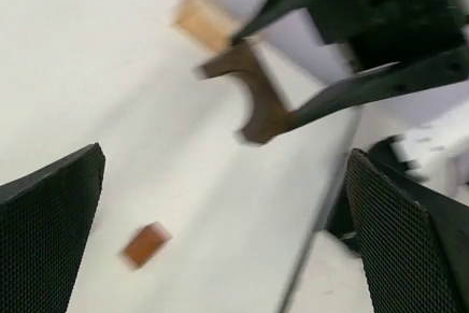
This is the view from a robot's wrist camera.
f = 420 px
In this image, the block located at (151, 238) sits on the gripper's left.
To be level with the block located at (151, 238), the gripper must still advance 0.114 metres.
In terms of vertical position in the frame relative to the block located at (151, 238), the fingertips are further up.
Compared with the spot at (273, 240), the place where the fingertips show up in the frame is higher.
